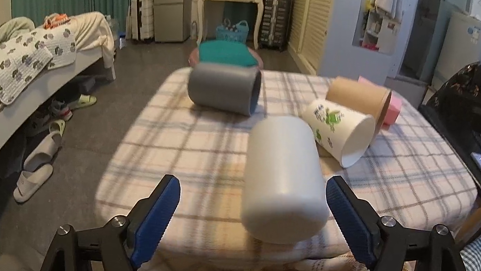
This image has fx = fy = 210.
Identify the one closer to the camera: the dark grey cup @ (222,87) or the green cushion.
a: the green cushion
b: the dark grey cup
b: the dark grey cup
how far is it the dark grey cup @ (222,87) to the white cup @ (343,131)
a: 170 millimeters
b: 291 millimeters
a: 170 millimeters
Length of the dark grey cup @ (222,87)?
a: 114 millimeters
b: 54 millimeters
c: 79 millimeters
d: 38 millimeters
a: 114 millimeters
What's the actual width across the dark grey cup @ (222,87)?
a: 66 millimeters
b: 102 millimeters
a: 66 millimeters
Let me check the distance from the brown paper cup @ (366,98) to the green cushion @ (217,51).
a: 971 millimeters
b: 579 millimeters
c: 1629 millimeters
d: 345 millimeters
b: 579 millimeters
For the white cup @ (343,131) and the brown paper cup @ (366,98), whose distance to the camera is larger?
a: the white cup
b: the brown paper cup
b: the brown paper cup
